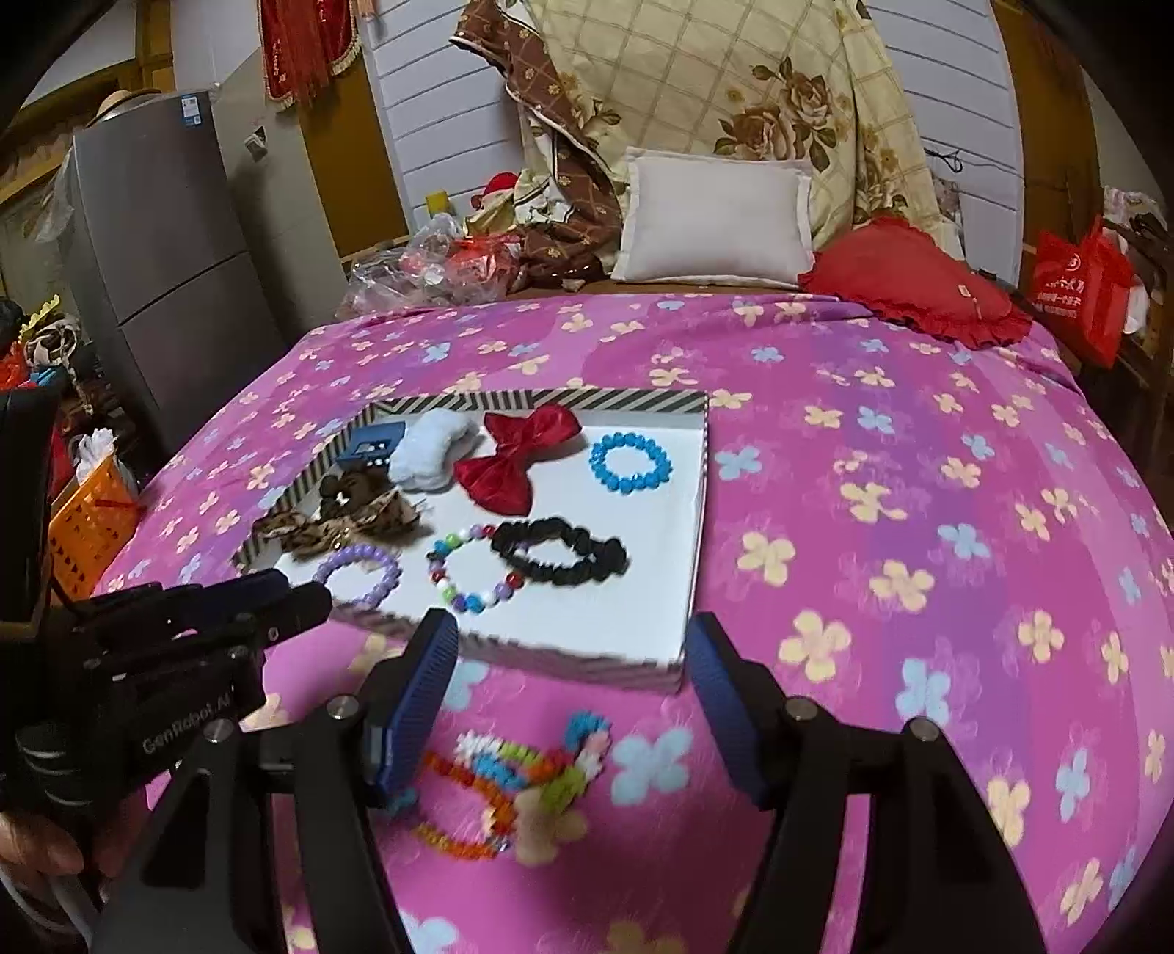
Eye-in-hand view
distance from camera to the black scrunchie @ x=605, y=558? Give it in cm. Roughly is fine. Roughly 25 cm from the viewpoint.
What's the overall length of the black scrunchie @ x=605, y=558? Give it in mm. I'd guess 77 mm.
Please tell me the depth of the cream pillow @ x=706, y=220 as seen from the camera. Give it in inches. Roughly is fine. Estimated at 29 in.
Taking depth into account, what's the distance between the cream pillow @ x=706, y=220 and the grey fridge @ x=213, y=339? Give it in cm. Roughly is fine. Close to 142 cm.
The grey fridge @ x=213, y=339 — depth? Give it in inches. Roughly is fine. I'd say 40 in.
